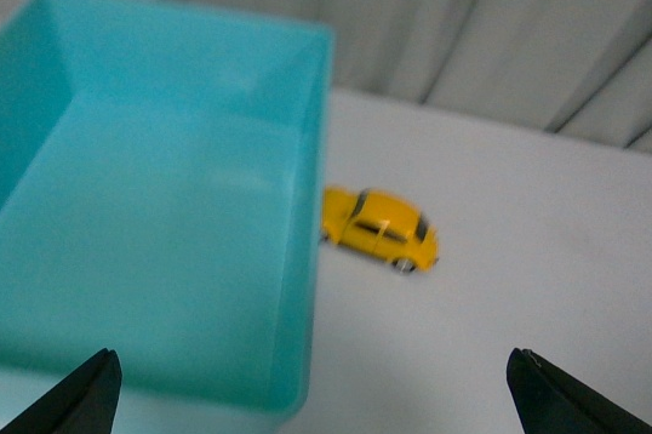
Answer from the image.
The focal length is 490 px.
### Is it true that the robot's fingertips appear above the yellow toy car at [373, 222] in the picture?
No.

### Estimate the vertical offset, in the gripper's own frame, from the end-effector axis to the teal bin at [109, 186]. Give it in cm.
The gripper should go 8.2 centimetres down.

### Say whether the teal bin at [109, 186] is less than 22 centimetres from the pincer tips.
no

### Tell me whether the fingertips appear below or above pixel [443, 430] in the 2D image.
The fingertips appear above pixel [443, 430] in the 2D image.

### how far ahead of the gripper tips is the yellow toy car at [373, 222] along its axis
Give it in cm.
Something like 24.2 centimetres.

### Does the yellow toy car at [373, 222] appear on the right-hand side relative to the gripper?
yes

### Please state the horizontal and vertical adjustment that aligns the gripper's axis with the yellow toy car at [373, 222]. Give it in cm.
Go 7.3 centimetres right and 9.1 centimetres down.

